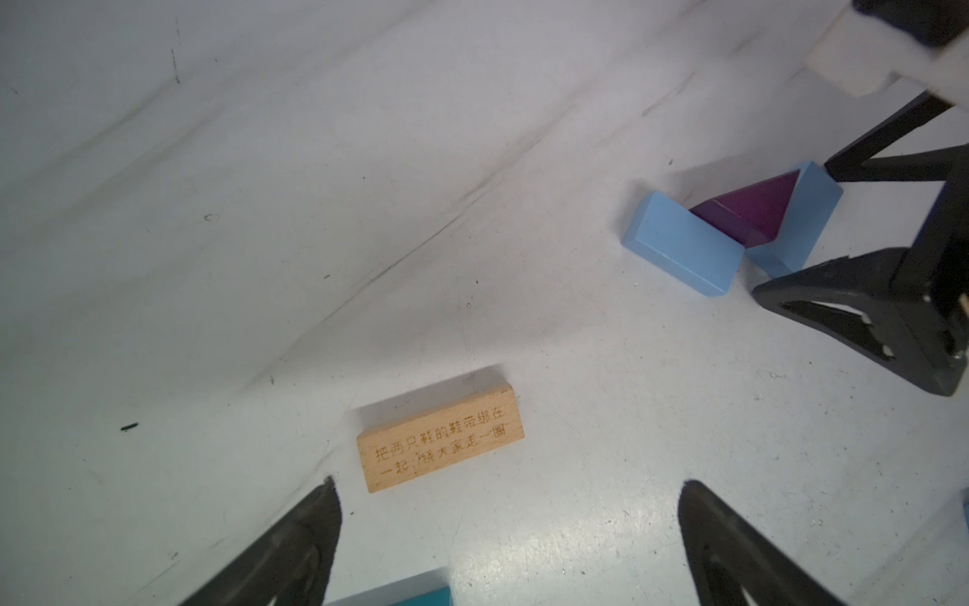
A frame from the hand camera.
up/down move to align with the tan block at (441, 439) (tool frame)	3.6 cm down
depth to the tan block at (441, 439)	15.8 cm
